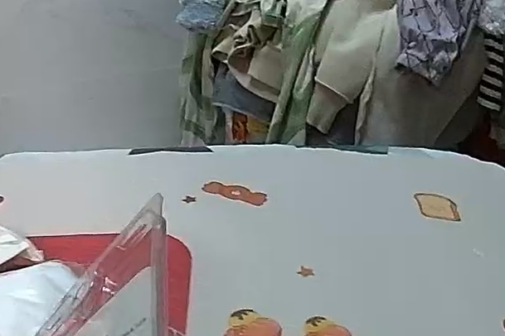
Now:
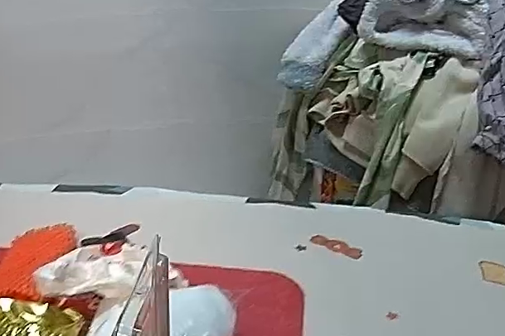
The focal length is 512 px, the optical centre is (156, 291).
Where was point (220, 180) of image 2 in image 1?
[127, 137]
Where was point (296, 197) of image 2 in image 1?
[205, 145]
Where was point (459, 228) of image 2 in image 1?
[388, 158]
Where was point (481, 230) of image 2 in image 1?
[415, 158]
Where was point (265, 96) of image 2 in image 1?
[170, 43]
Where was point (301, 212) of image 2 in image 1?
[193, 157]
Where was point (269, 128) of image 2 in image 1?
[174, 76]
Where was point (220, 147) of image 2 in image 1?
[124, 103]
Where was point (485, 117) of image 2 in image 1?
[408, 33]
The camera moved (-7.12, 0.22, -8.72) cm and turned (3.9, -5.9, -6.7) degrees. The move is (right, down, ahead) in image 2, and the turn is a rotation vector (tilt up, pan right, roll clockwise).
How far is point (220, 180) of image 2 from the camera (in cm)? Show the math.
Same point in image 1: (127, 137)
Lens distortion: too large to triangulate
Estimated depth ≈ 134.3 cm
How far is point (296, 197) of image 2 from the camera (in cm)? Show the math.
Same point in image 1: (205, 145)
Lens distortion: too large to triangulate
Estimated depth ≈ 117.2 cm
